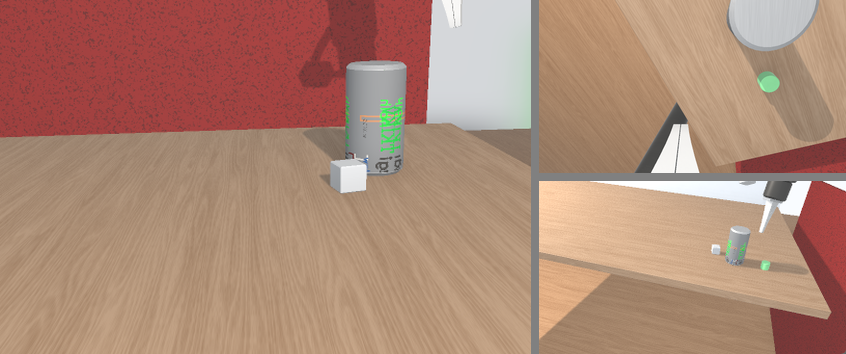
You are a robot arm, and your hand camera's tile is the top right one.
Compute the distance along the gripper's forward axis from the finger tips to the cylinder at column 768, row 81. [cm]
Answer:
To be level with the cylinder at column 768, row 81, the gripper must still advance 10.9 cm.
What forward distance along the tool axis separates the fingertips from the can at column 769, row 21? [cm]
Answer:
The fingertips would draw level with the can at column 769, row 21 after a forward move of 2.4 cm.
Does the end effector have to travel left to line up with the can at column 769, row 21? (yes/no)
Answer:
No.
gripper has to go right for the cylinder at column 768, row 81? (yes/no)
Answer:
Yes.
